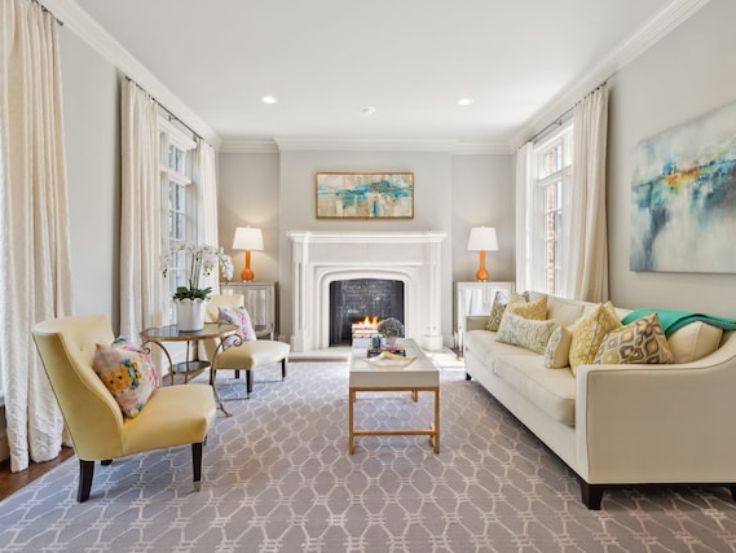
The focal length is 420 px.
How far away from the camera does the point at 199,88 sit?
4243 mm

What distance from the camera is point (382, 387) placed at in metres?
2.71

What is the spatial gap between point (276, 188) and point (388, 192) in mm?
1637

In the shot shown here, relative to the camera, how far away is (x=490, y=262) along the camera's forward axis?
6.20m

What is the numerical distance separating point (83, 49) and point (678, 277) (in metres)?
4.64

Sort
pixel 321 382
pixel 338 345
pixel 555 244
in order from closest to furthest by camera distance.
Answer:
pixel 321 382, pixel 555 244, pixel 338 345

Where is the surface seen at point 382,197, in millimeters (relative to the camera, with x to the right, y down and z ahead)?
(202, -1118, 5909)

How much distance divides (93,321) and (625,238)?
3.97m

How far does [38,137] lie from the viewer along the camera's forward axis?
255 centimetres

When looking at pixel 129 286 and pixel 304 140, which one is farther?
pixel 304 140

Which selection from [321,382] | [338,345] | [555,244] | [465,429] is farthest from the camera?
[338,345]

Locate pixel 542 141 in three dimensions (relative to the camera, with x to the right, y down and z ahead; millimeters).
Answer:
(2161, -1664, 5150)

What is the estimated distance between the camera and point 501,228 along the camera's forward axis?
20.3 ft

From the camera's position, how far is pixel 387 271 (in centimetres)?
595

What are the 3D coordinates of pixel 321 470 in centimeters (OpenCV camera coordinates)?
(-27, 115, 246)

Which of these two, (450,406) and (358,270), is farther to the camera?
(358,270)

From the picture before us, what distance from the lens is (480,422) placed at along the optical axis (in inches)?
126

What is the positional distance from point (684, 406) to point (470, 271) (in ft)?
13.8

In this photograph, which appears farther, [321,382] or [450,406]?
[321,382]

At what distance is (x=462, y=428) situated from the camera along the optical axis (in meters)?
3.10

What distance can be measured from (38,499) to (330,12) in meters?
3.42

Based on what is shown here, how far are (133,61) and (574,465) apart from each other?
14.7 feet

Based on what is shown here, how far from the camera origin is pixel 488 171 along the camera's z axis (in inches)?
245
